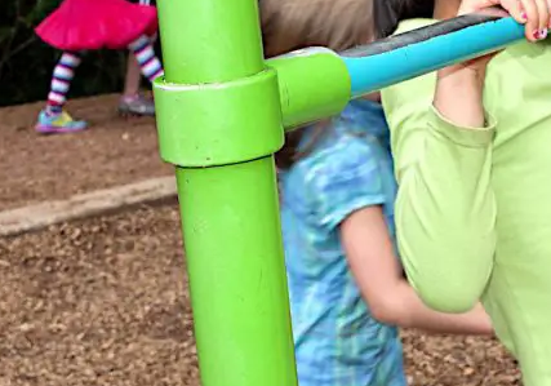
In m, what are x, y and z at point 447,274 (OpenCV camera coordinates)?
(0.15, 0.07, 1.29)

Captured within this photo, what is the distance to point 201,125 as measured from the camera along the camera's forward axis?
84 centimetres

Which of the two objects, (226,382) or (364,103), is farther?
(364,103)

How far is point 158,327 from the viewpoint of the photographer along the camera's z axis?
368 cm

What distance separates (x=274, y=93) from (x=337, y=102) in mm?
80

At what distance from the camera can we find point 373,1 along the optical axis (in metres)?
1.75

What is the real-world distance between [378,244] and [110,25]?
4.71 meters

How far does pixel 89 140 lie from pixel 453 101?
16.1 feet

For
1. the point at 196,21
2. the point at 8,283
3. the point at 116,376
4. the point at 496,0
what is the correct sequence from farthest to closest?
the point at 8,283 > the point at 116,376 > the point at 496,0 > the point at 196,21

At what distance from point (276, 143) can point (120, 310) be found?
9.86 feet

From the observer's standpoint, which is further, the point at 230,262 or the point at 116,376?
the point at 116,376

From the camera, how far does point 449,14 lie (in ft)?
5.03

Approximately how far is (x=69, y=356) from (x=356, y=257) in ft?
5.98

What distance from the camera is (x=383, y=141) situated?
193 cm

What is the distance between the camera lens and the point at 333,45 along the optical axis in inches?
75.0

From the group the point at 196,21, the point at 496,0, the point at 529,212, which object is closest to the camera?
the point at 196,21

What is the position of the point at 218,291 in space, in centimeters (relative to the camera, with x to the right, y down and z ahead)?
(-3, 6, 86)

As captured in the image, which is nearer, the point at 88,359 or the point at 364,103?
the point at 364,103

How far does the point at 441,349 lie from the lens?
3.36 m

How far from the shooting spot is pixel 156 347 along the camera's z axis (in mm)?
3544

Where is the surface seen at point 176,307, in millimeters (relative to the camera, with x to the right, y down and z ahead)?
(-249, 286, 3810)

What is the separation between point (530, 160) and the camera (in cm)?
145

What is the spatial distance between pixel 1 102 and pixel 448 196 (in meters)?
9.46
